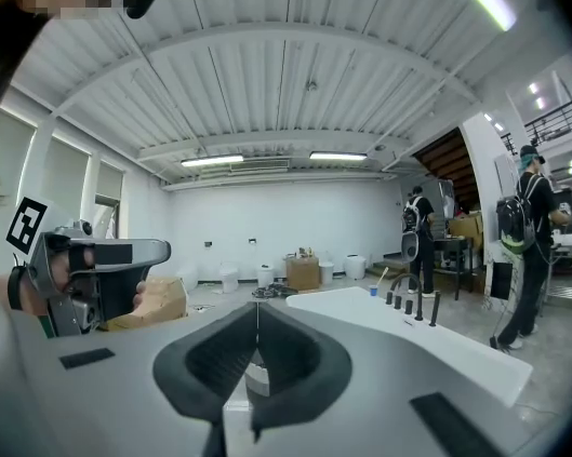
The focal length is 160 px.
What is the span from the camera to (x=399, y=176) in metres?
4.477

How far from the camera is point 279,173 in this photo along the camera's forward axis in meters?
3.653

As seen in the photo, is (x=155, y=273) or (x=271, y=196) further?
(x=271, y=196)

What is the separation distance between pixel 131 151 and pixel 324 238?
180.53 inches

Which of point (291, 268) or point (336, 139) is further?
point (291, 268)

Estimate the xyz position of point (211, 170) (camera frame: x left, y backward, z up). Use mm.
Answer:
(1731, -3427, 1388)

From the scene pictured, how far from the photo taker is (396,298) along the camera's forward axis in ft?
3.283

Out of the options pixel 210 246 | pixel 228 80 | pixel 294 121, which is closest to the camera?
pixel 228 80

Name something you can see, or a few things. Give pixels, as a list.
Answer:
- bathtub (439, 340)

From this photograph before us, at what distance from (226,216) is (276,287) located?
2117 millimetres

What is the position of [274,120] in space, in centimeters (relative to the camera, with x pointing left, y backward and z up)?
(14.1, -222.2, 166.6)

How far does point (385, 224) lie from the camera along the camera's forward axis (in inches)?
174.11

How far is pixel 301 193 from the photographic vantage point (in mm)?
4154

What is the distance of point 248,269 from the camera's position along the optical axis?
12.674 ft

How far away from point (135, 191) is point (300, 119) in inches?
133.10

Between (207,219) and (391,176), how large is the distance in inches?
200.46

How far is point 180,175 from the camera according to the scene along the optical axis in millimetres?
3569

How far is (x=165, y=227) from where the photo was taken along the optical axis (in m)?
3.389
